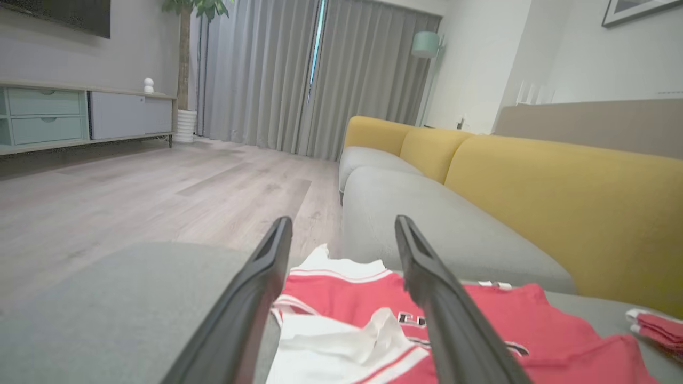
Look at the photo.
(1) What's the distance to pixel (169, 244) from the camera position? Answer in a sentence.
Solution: I'd say 0.42 meters.
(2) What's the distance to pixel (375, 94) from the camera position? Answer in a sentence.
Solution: I'd say 3.48 meters.
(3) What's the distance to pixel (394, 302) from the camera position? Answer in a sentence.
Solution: I'd say 0.33 meters.
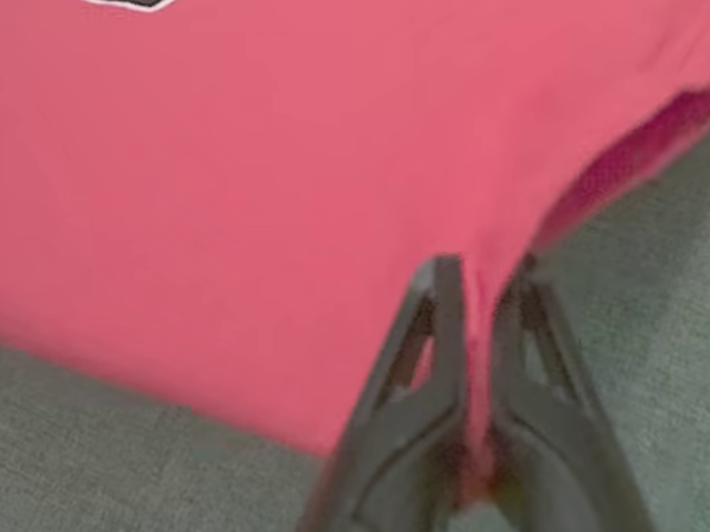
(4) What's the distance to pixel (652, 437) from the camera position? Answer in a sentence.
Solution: I'd say 0.17 meters.
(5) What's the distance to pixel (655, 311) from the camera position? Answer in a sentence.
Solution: I'd say 0.18 meters.
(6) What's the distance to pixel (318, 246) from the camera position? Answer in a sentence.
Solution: I'd say 0.17 meters.
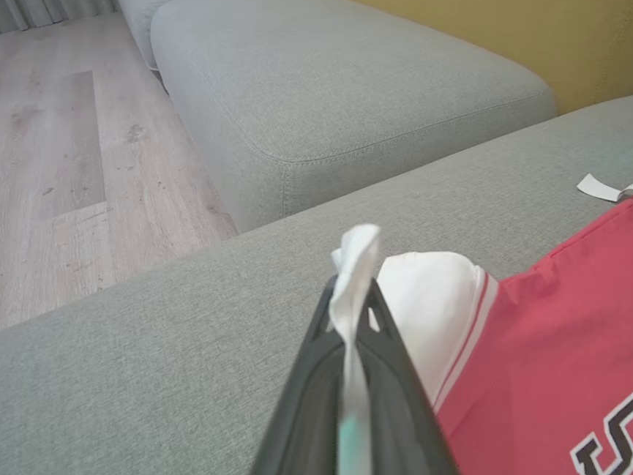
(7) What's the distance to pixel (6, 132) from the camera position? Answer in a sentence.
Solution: I'd say 1.38 meters.
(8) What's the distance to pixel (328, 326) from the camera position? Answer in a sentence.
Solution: I'd say 0.08 meters.
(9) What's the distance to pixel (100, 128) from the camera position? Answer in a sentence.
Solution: I'd say 1.33 meters.
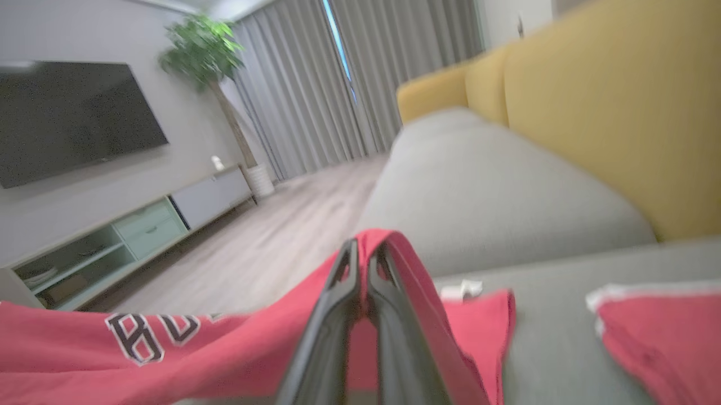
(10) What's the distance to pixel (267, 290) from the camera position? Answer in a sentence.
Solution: I'd say 1.26 meters.
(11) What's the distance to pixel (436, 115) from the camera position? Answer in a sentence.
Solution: I'd say 2.27 meters.
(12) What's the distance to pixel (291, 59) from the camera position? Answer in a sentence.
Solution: I'd say 3.37 meters.
